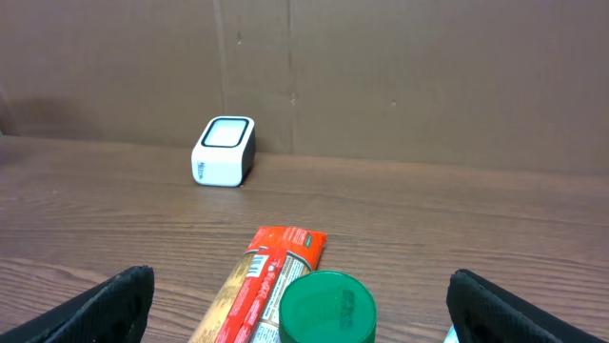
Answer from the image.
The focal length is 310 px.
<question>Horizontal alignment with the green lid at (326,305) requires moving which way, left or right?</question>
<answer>Right.</answer>
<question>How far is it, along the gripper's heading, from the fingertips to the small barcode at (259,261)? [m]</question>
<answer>~0.165 m.</answer>
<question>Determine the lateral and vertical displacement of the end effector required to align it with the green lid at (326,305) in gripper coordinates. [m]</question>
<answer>Right 0.016 m; down 0.094 m.</answer>
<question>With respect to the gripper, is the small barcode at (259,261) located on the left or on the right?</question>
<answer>Left.</answer>
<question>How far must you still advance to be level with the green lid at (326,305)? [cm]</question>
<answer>~7.6 cm.</answer>
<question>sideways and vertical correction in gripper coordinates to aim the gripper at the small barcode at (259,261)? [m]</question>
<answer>Left 0.042 m; down 0.134 m.</answer>
